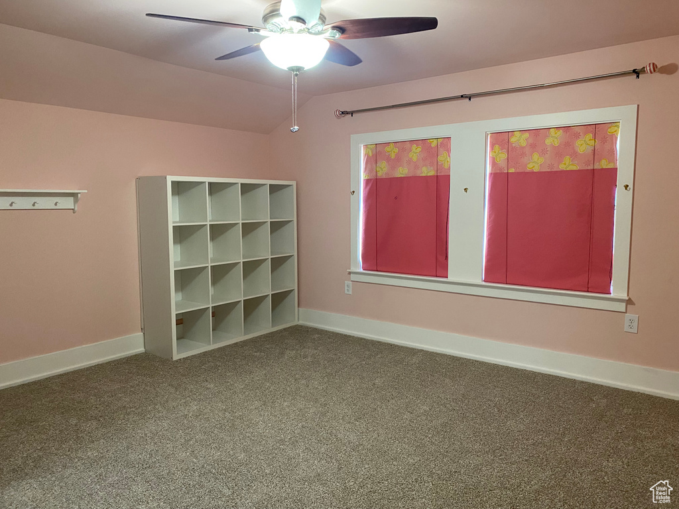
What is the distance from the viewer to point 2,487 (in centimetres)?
197

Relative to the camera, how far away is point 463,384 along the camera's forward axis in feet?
10.0

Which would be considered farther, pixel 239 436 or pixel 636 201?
pixel 636 201

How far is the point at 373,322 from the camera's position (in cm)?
411

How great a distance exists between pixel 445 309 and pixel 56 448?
2.70 m

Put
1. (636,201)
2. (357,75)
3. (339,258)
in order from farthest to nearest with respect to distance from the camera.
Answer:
(339,258), (357,75), (636,201)

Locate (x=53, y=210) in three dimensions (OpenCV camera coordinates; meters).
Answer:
(-1.99, -0.31, 3.25)

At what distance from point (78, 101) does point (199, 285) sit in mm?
1594

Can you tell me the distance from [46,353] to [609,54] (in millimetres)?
4213

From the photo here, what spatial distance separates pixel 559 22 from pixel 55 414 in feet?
11.5

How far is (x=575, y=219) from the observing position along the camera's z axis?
123 inches

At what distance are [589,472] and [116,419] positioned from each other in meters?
2.39

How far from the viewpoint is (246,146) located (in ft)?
15.0

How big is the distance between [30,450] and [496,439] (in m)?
2.28

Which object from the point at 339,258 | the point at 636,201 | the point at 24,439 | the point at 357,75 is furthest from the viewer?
the point at 339,258

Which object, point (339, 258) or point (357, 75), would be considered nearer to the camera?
point (357, 75)

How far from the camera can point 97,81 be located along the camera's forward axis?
123 inches

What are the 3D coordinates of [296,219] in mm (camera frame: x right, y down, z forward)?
(-415, -339, 4461)

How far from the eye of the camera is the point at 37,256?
320 cm

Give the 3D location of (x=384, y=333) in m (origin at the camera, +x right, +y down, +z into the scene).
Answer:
(0.39, 0.68, 4.05)

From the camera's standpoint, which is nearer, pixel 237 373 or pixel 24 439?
pixel 24 439

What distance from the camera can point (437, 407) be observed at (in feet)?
8.91

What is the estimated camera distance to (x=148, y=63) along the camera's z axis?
3.15 metres
